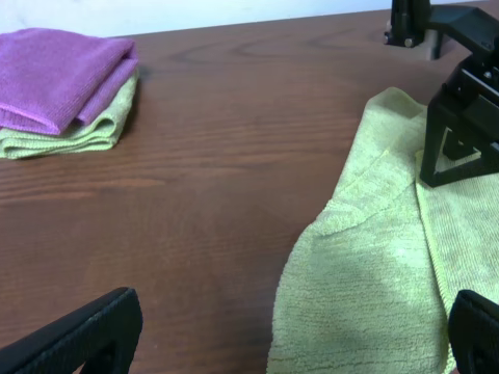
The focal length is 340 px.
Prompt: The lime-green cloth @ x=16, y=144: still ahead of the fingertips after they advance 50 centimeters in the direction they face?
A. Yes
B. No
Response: B.

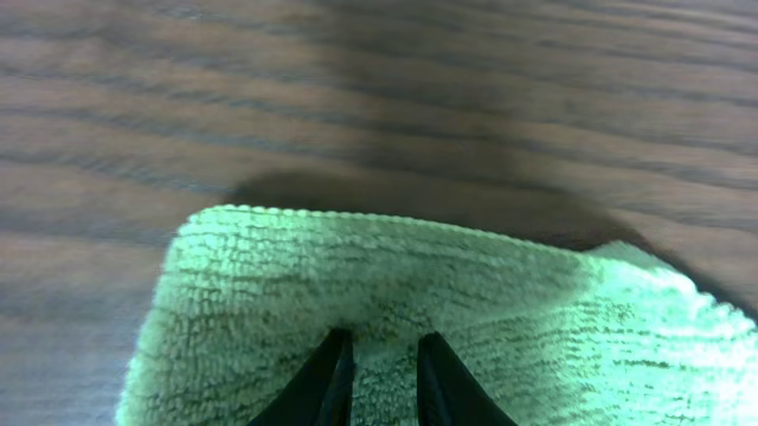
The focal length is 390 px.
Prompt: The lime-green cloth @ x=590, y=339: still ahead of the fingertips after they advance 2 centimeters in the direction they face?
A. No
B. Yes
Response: A.

